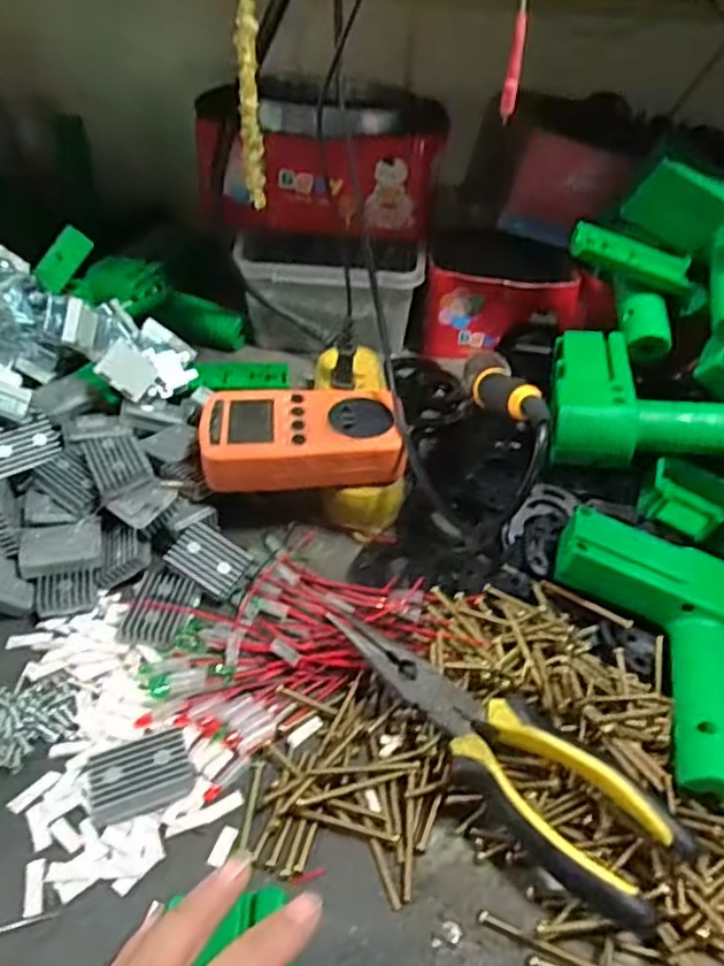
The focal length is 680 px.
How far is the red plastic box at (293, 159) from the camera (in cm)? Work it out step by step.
Endpoints: (194, 132), (443, 151)
Actual size ≈ 22.9 cm
Size in pixels = √((443 - 194)² + (151 - 132)²) = 250 px
Distance = focal length · actual size / size in pixels = 680 · 22.9 / 250 = 62.3 cm
